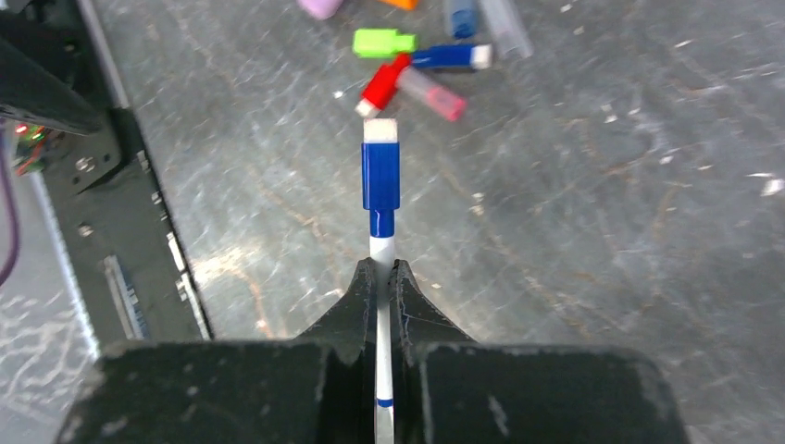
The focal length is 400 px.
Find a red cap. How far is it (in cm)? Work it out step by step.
Location: (377, 94)
Edges: (370, 104), (406, 54)
Size in the image = √((406 − 370)² + (104 − 54)²) = 62 px
Physical size ≈ 3.4 cm
Depth = focal length × physical size ÷ size in the image = 400 × 3.4 ÷ 62 = 21.9 cm
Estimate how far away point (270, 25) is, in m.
0.262
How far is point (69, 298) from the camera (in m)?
0.339
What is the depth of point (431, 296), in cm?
23.0
